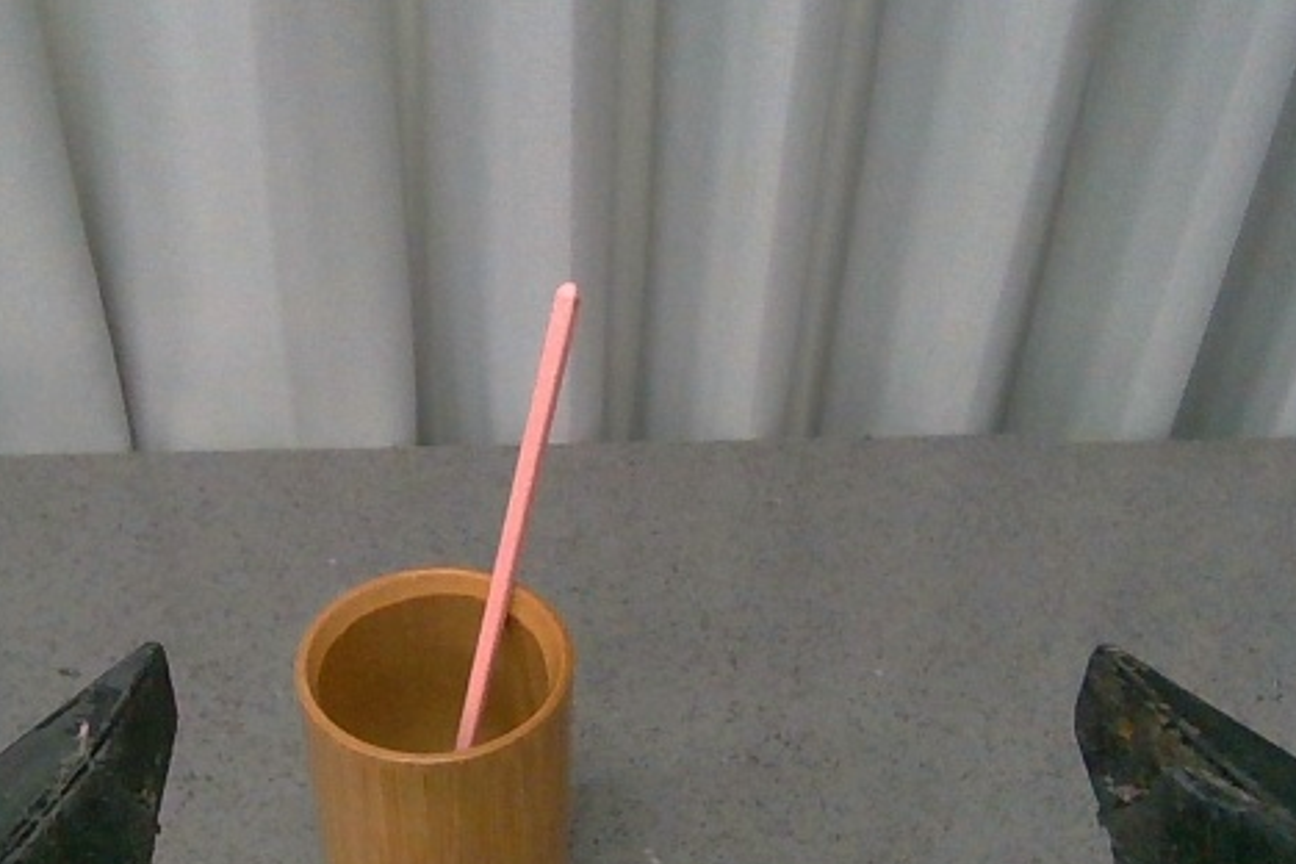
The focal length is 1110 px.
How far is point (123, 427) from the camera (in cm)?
65.7
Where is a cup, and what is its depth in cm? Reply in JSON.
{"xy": [441, 834], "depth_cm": 30.1}
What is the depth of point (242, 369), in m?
0.64
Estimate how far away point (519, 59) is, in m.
0.56
